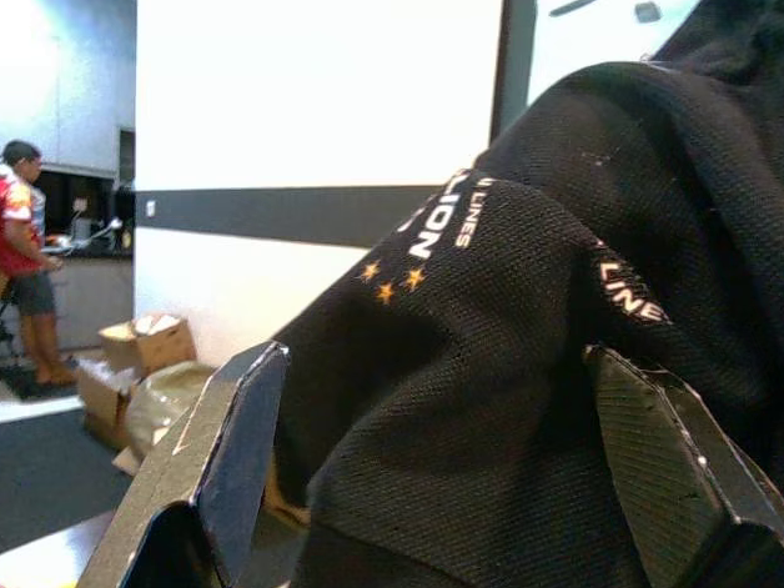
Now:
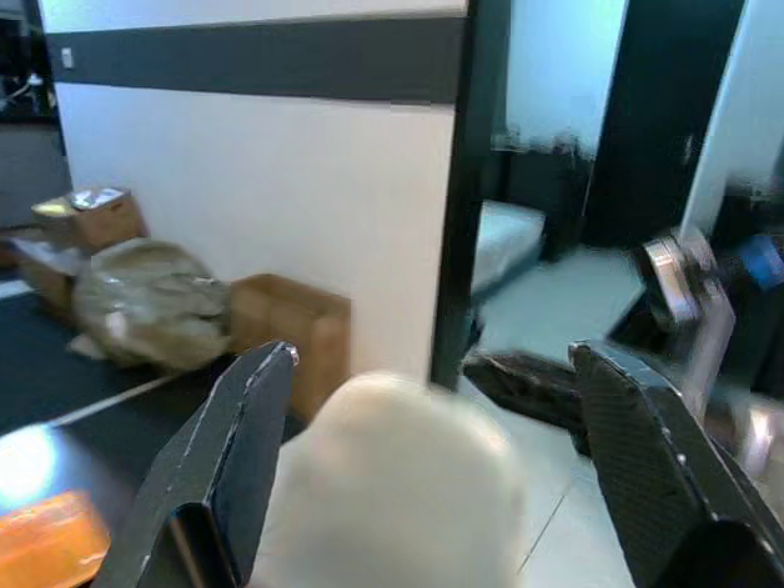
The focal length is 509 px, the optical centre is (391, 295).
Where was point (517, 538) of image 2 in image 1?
out of view
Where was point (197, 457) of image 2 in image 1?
on the gripper
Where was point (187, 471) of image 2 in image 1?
on the gripper
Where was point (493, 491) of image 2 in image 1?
hidden
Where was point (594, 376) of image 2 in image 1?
on the gripper
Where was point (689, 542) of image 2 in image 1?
on the gripper
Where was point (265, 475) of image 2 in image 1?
on the gripper
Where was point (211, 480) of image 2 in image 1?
on the gripper
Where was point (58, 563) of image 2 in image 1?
out of view
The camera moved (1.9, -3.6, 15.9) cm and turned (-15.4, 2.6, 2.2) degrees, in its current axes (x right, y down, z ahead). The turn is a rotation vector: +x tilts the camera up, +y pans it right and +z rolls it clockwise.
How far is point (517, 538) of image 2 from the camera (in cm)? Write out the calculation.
In image 1: out of view, so can't triangulate
Depth ≈ 43.9 cm
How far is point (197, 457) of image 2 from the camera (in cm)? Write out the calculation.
In image 1: it moves with the camera, so can't triangulate
Depth ≈ 7.3 cm
